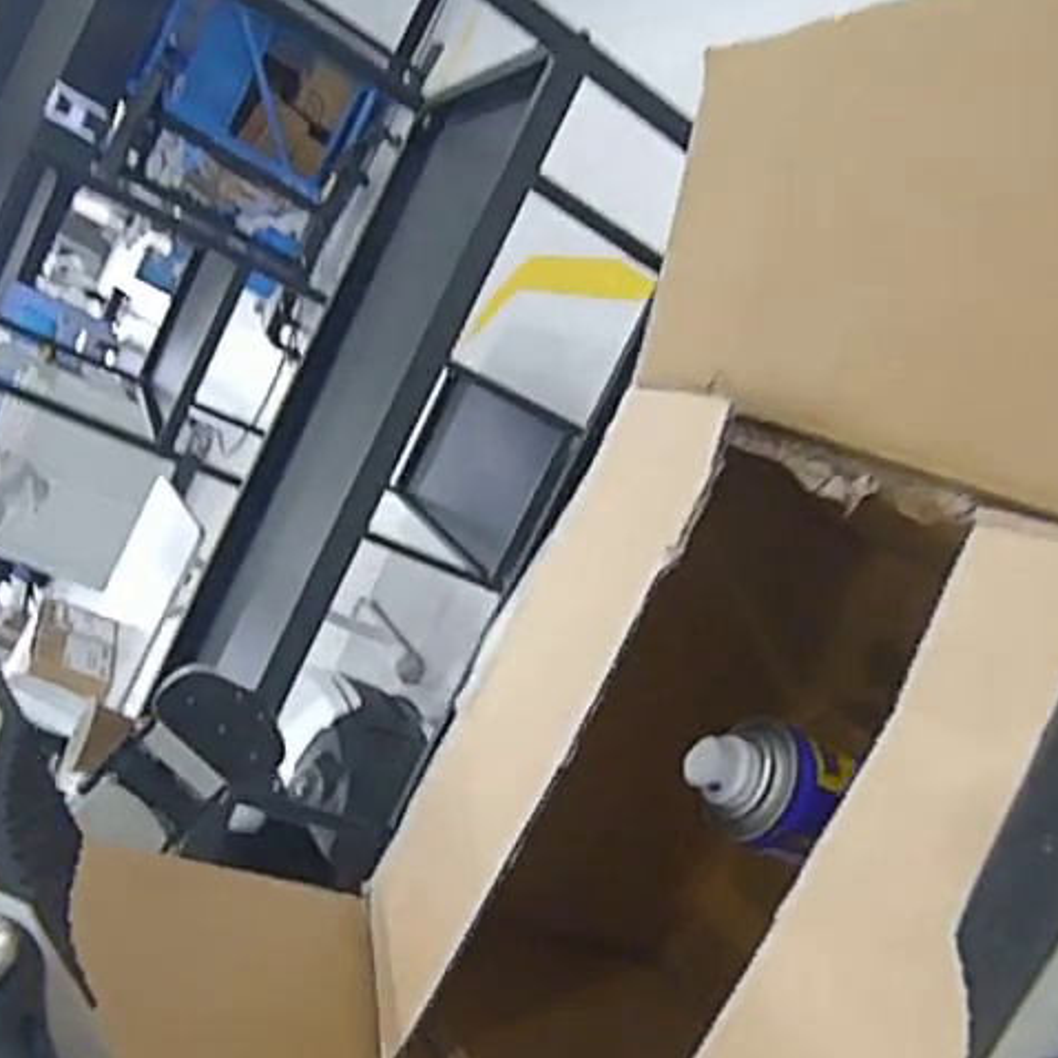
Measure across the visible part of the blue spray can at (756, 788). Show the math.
Physical size ≈ 3.8 cm
Opposite edges: (730, 832), (794, 728)
Size in the image = √((794 − 730)² + (832 − 728)²) = 122 px
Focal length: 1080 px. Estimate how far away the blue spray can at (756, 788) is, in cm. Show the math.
Depth = focal length × physical size ÷ size in the image = 1080 × 3.8 ÷ 122 = 33.6 cm
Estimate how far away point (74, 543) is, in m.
1.73
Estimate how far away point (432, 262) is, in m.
0.86
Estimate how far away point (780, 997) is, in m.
0.24
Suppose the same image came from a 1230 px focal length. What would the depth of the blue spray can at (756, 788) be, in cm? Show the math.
Depth = focal length × physical size ÷ size in the image = 1230 × 3.8 ÷ 122 = 38.3 cm
